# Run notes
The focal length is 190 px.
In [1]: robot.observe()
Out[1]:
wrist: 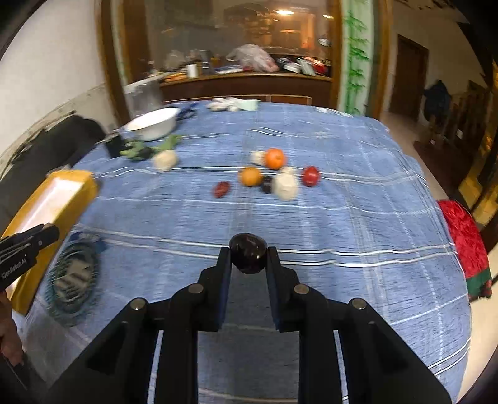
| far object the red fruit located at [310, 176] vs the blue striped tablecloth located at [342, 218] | the red fruit |
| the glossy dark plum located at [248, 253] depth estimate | 10.8 centimetres |
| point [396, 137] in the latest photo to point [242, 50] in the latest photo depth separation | 136.0 centimetres |
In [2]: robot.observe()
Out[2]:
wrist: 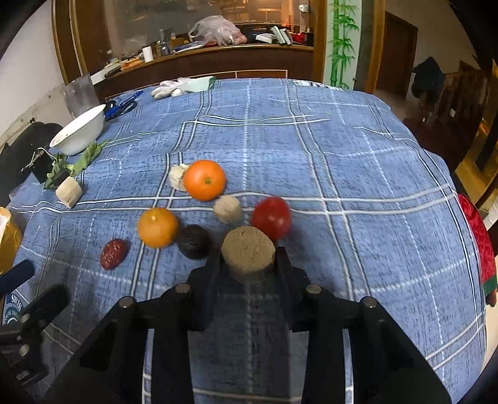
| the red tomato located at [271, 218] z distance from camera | 12.5 centimetres |
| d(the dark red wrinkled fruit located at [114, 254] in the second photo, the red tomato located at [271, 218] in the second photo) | 12.6 centimetres |
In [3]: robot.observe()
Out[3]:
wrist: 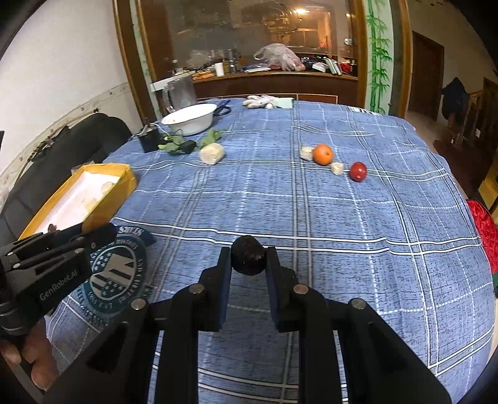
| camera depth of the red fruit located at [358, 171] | 25.2 centimetres |
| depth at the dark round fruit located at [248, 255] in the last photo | 11.1 centimetres |
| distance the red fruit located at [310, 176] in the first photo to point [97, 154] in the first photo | 57.0 centimetres |
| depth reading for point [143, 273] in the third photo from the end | 18.7 centimetres |
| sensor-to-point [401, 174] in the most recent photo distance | 26.3 centimetres |
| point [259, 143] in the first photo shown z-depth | 37.9 centimetres |
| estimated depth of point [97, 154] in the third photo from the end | 42.8 centimetres |
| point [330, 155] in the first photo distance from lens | 33.9 centimetres |
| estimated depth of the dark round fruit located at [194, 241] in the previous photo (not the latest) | 12.6 centimetres |
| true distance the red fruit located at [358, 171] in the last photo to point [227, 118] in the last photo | 39.6 centimetres |
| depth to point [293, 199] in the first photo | 26.1 centimetres |
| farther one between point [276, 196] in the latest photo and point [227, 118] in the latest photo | point [227, 118] in the latest photo |
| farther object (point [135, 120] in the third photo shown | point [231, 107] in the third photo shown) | point [135, 120] in the third photo shown |
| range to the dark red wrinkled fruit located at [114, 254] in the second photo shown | 12.4 centimetres |
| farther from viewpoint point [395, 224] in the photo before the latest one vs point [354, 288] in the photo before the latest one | point [395, 224] in the photo before the latest one |
